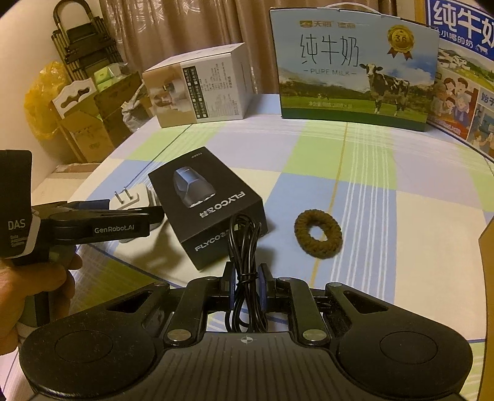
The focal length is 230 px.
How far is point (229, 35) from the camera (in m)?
1.00
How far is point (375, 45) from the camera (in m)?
0.23
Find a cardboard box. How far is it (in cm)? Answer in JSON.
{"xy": [199, 192], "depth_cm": 21.2}
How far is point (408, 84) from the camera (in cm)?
26.0
